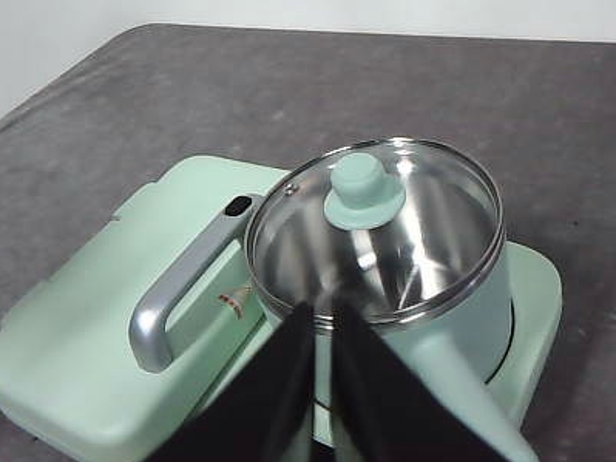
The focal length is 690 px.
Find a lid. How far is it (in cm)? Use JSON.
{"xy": [388, 224], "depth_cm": 40.9}
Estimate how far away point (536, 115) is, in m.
0.702
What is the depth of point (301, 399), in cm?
9.7
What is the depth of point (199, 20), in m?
1.085
